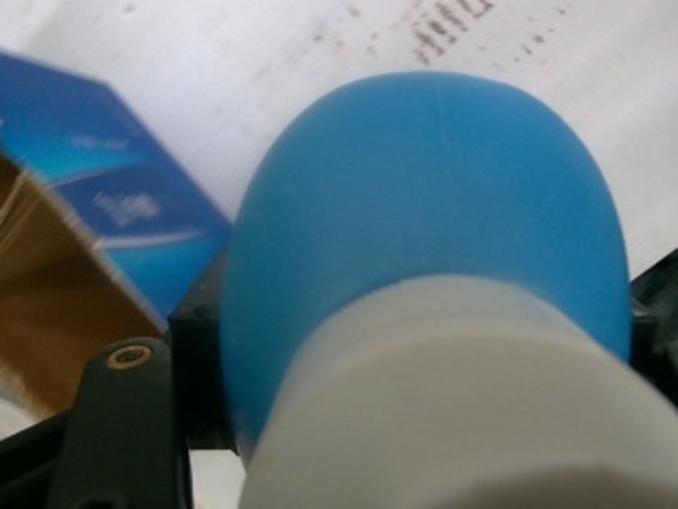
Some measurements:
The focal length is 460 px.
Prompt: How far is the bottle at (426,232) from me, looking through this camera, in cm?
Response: Close to 7.7 centimetres.

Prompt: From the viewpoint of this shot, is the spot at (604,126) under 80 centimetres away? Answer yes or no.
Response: Yes

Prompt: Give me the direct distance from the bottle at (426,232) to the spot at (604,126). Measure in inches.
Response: Approximately 12.5 inches.

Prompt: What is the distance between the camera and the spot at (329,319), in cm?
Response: 7.5 centimetres or so.

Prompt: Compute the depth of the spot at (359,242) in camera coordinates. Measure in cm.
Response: That's 7.8 centimetres.

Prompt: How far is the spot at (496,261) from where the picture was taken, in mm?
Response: Depth: 76 millimetres.

